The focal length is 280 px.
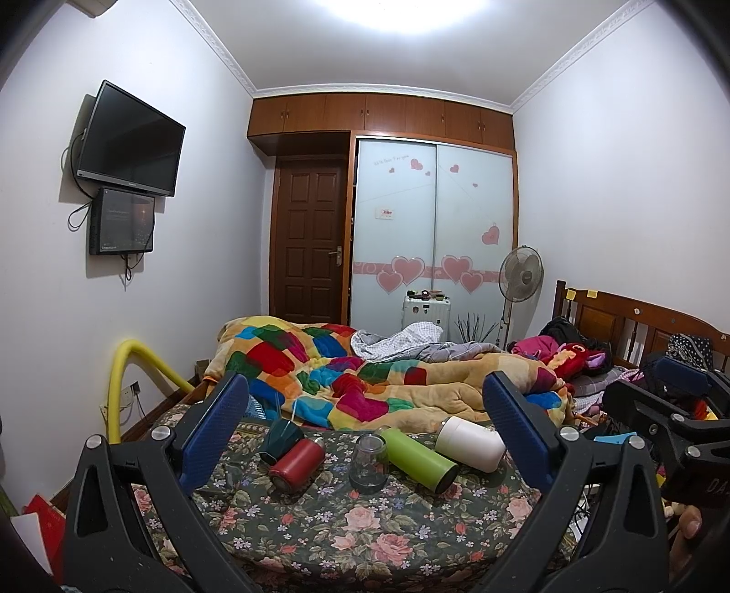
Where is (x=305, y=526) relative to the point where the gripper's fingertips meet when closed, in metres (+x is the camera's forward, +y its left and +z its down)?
(0.186, 0.094, 0.327)

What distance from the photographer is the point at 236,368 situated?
89.5 centimetres

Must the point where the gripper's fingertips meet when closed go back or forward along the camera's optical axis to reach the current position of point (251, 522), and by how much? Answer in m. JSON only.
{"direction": "forward", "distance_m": 0.175}

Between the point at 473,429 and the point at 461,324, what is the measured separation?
80.81 inches

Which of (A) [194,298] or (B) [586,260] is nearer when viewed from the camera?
(B) [586,260]

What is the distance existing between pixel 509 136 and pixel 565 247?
134.5cm

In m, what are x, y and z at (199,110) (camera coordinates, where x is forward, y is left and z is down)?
(1.353, 1.136, -1.250)

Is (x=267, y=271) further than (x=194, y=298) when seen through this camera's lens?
Yes

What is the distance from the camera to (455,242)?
7.678 feet

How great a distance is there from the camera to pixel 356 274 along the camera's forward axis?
241.8 cm

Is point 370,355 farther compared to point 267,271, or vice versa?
point 267,271

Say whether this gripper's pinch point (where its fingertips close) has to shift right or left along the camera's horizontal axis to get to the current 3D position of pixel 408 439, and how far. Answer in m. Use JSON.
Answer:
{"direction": "right", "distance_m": 0.081}

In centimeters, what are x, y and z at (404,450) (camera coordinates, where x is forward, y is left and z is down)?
(45.1, -7.1, 28.4)

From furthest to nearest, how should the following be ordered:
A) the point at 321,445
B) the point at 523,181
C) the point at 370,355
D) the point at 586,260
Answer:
the point at 523,181 > the point at 586,260 > the point at 370,355 > the point at 321,445

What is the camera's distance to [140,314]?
112.7cm

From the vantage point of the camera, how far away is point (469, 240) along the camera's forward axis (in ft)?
7.653

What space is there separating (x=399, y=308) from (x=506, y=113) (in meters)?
2.241

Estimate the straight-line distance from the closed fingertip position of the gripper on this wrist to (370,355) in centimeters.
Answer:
112.2

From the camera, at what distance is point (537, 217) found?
1943 millimetres

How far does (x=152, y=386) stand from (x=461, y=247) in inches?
99.66

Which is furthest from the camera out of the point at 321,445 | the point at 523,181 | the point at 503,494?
the point at 523,181

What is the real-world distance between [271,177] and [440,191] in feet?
6.126

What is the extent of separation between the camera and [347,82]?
2054 mm

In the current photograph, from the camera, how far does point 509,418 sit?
3.30 inches

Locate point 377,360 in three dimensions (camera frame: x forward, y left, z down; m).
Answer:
(1.150, -0.049, 0.278)

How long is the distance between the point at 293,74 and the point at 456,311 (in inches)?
102.51

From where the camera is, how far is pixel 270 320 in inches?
47.90
